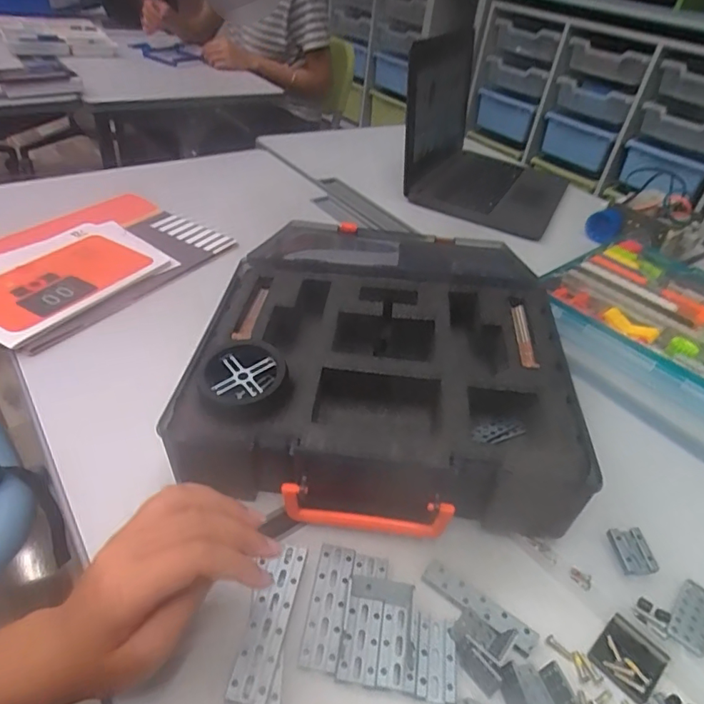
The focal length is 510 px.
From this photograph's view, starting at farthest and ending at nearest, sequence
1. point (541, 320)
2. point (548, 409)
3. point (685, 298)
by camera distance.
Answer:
point (685, 298), point (541, 320), point (548, 409)

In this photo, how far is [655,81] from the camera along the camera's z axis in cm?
173.3

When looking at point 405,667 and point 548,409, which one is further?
point 548,409

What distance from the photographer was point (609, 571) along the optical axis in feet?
1.214

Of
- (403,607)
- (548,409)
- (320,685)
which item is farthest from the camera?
(548,409)

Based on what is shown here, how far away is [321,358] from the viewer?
0.419m

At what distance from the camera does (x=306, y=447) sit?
1.168ft

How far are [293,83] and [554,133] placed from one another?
1.113 metres

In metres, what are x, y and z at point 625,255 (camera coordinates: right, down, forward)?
(0.373, -0.131, 0.701)

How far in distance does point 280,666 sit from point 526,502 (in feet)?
0.630

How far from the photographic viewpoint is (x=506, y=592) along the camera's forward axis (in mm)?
355

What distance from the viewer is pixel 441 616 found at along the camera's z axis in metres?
0.337

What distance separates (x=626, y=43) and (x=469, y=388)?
195.8 centimetres

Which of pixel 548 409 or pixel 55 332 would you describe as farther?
pixel 55 332

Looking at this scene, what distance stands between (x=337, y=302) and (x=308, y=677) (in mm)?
299

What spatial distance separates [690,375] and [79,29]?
172.2cm

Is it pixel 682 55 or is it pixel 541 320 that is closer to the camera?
pixel 541 320

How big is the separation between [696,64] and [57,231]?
195.6 centimetres

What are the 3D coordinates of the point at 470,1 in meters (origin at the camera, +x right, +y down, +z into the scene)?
(0.519, -1.529, 2.241)

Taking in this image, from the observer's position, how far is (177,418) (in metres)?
0.359

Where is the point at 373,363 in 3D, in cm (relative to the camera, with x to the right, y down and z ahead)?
(1.7, 0.9, 41.2)

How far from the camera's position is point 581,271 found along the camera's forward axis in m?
0.647

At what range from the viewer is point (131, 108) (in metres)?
1.191
